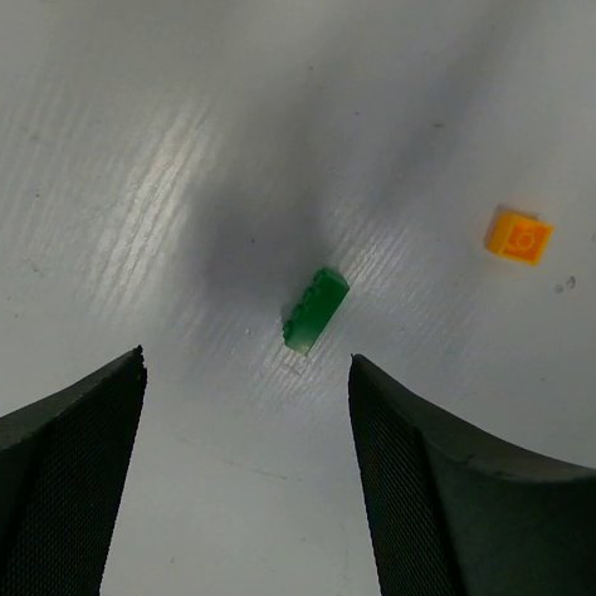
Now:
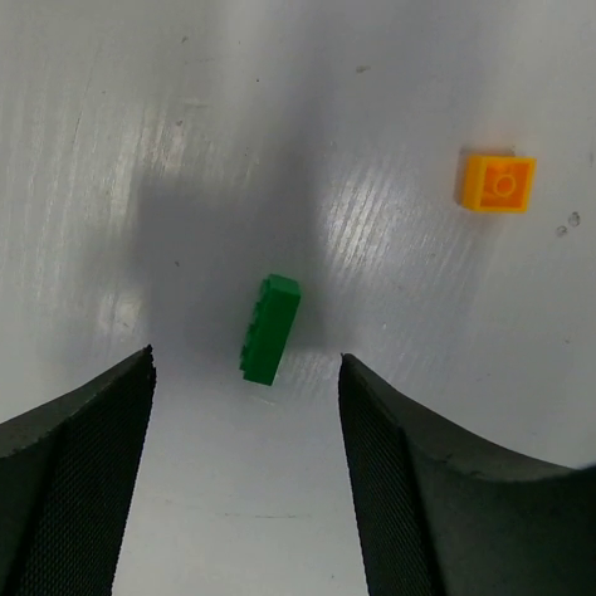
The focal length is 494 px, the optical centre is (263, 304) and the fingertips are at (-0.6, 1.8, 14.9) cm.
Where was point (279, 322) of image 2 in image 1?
[326, 306]
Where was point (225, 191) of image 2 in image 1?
[306, 193]
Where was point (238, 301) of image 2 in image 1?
[292, 282]
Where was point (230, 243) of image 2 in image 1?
[299, 234]
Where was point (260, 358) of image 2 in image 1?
[304, 331]
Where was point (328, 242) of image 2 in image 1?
[377, 252]
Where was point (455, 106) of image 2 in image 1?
[501, 171]
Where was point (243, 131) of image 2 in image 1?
[334, 150]
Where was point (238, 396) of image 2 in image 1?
[276, 359]
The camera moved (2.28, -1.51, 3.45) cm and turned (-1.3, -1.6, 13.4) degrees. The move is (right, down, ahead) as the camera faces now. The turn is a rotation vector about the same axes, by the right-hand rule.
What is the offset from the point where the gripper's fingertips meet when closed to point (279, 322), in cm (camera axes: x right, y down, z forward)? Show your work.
In image 1: (326, 306)
Lens distortion: small
Without the rotation = (326, 306) rotated by (1.3, 1.6, -13.4) degrees = (337, 279)
Shift in x = 337 - 279 = 58 px
Pixels from centre = 337 - 263 = 74 px
Depth = (focal length × move right - pixels from centre × move ahead) / shift = (494 × 2.28 - 74 × 3.45) / 58 = (1126.32 - 255.3) / 58 = 871.02 / 58 = 15.0 cm
Right of the camera = (x - centre x) × depth / focal length = (279 - 263) × 15.0 / 494 = 0.5 cm
Down from the camera = (y - centre y) × depth / focal length = (322 - 304) × 15.0 / 494 = 0.5 cm
From the fingertips = (right, down, depth) - fingertips = (0.5, 0.5, 15.0) - (-0.6, 1.8, 14.9) = (1.1, -1.3, 0.1) cm
Between the fingers? maybe
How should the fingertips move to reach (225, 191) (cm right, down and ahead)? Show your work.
In image 1: (306, 193)
Lens distortion: small
Without the rotation = (306, 193) rotated by (1.3, 1.6, -13.4) degrees = (292, 172)
Shift in x = 292 - 225 = 67 px
Pixels from centre = 292 - 263 = 29 px
Depth = (focal length × move right - pixels from centre × move ahead) / shift = (494 × 2.28 - 29 × 3.45) / 67 = (1126.32 - 100.05) / 67 = 1026.27 / 67 = 15.3 cm
Right of the camera = (x - centre x) × depth / focal length = (225 - 263) × 15.3 / 494 = -1.2 cm
Down from the camera = (y - centre y) × depth / focal length = (191 - 304) × 15.3 / 494 = -3.5 cm
From the fingertips = (right, down, depth) - fingertips = (-1.2, -3.5, 15.3) - (-0.6, 1.8, 14.9) = (-0.6, -5.3, 0.4) cm
Between the fingers? no
